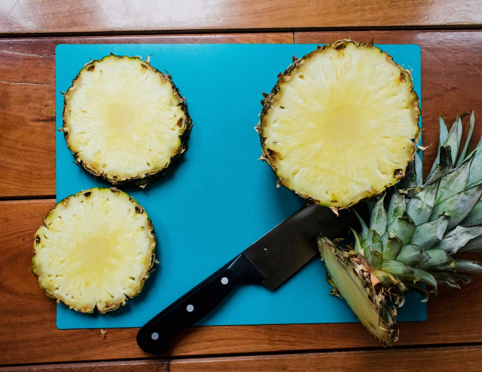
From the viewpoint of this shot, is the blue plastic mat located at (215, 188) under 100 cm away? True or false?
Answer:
True.
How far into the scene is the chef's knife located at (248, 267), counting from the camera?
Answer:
In this image, the depth of the chef's knife located at (248, 267) is roughly 53.3 cm.
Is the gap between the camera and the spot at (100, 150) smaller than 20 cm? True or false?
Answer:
False.
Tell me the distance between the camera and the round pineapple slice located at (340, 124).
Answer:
The round pineapple slice located at (340, 124) lies at roughly 46.8 cm from the camera.
